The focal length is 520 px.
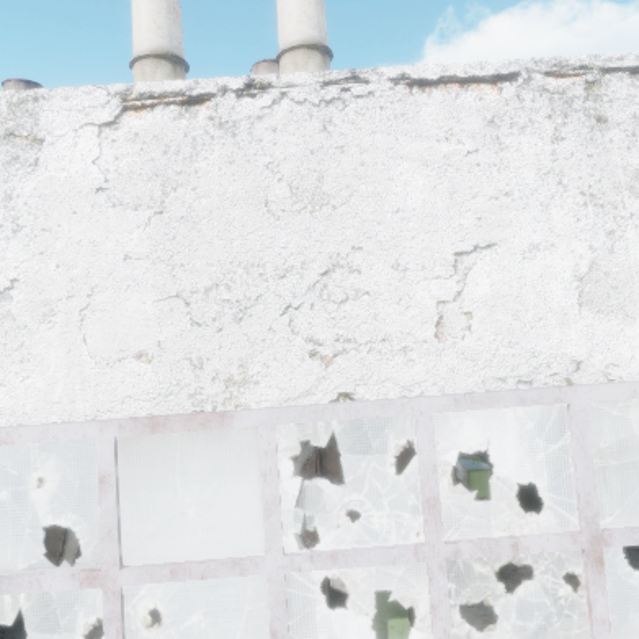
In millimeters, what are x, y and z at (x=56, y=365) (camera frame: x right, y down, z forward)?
(-2152, 357, 4312)

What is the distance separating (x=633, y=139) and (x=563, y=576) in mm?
10239

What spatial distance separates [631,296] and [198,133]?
12.8 ft

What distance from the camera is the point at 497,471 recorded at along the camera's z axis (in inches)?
693

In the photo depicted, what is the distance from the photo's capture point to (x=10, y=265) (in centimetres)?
430

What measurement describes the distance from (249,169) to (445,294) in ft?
6.42

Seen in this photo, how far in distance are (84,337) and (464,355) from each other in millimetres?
3140

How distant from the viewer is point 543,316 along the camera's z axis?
4.38m

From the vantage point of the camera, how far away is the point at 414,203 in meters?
4.35

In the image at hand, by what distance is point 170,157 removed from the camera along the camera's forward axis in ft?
14.1

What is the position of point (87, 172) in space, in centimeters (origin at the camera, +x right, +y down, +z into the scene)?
(-195, -125, 430)

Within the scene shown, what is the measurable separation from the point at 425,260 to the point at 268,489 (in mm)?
2280

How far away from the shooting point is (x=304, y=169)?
4.33 metres

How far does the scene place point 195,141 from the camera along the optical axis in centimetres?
431

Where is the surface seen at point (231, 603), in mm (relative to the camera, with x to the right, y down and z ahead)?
(-1832, 5838, 11369)

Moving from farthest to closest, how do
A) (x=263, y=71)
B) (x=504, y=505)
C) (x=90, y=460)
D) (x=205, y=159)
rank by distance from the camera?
(x=263, y=71)
(x=504, y=505)
(x=90, y=460)
(x=205, y=159)

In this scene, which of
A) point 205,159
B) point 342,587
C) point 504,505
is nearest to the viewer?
point 205,159

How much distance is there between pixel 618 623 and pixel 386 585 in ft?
13.9

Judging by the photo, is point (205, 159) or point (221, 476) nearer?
point (205, 159)

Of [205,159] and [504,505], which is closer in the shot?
[205,159]

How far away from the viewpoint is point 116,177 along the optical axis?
4305 mm

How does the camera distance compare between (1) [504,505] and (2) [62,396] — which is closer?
(2) [62,396]

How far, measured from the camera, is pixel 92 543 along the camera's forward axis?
429 inches
